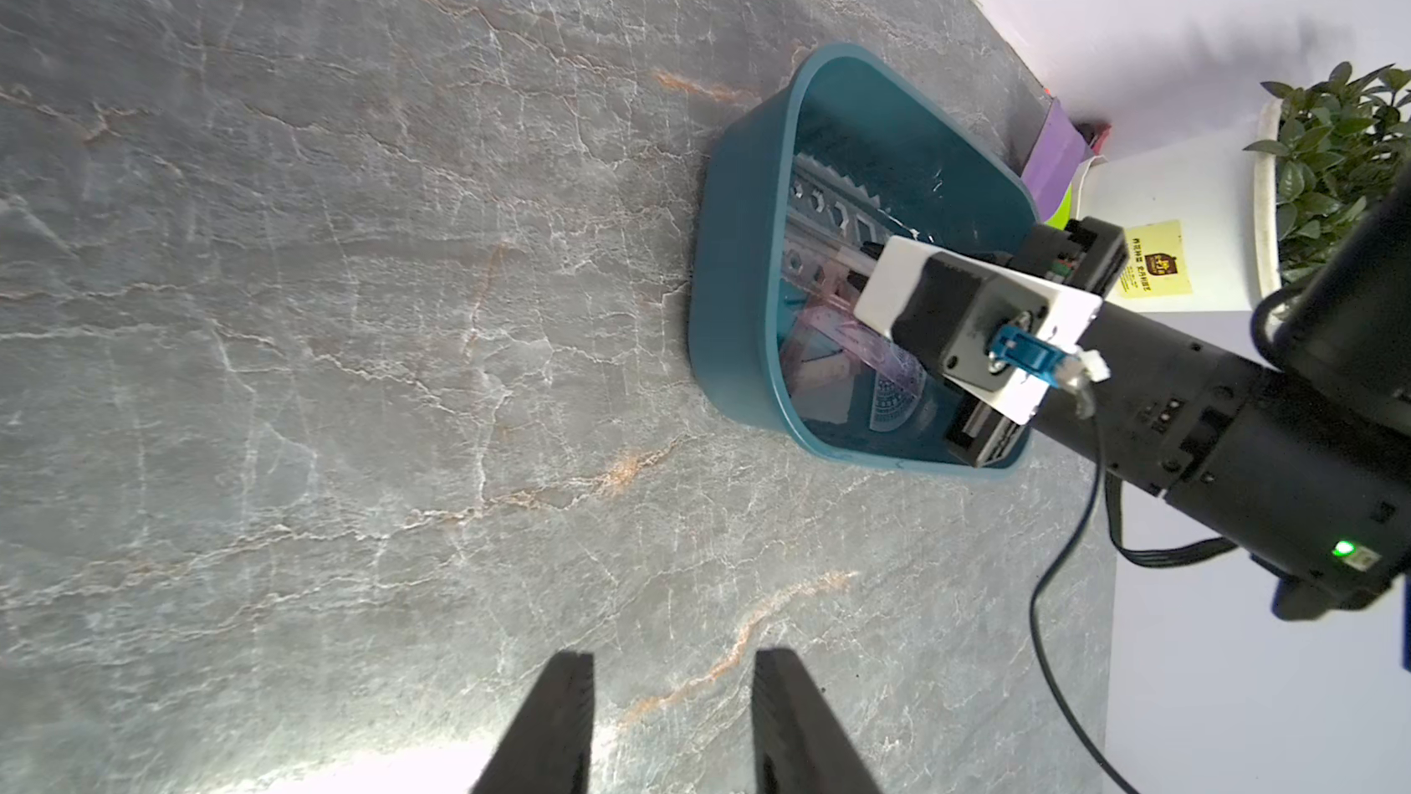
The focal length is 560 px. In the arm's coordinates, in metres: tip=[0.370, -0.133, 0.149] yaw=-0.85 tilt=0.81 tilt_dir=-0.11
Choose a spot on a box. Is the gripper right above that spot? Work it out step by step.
Box: pixel (730, 282)
Where the gripper would land: (433, 528)
Gap right in the picture ≈ 0.102 m
Gap up in the picture ≈ 0.086 m
Picture right, in the arm's axes = (cos(yaw), sin(yaw)) = (cos(-0.85), sin(-0.85)) = (0.660, -0.751)
Picture up, in the arm's axes = (-sin(yaw), cos(yaw)) = (0.751, 0.660)
Move = gap right · picture right + gap up · picture up = 0.102 · (0.660, -0.751) + 0.086 · (0.751, 0.660) = (0.132, -0.020) m
Target = tip + move = (0.370, -0.133) + (0.132, -0.020) = (0.502, -0.153) m
Length of the move = √(0.132² + (-0.020)²) = 0.134 m
Lined up (within 0.02 m)? 0.134 ≥ 0.02, so no
